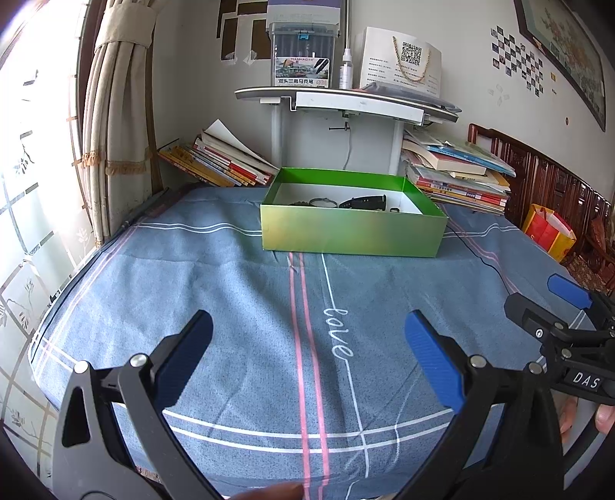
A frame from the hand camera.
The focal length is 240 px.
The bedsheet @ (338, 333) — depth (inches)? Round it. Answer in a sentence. Seen from the camera, the bedsheet @ (338, 333) lies at a depth of 9 inches.
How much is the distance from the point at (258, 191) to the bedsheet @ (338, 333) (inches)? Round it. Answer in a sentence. The direct distance between the point at (258, 191) and the bedsheet @ (338, 333) works out to 16 inches.
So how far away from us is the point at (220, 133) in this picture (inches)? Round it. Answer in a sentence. Seen from the camera, the point at (220, 133) lies at a depth of 19 inches.
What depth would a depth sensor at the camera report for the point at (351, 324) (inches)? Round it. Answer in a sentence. The distance from the camera to the point at (351, 324) is 9 inches.
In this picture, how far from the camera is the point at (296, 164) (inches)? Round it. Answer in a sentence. The camera sees the point at (296, 164) at a depth of 27 inches.
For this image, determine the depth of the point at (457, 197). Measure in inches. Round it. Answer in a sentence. The distance from the camera to the point at (457, 197) is 21 inches.
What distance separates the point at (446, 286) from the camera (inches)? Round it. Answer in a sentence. The picture puts the point at (446, 286) at a depth of 11 inches.
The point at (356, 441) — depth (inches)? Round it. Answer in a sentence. Measured from the camera, the point at (356, 441) is 5 inches away.
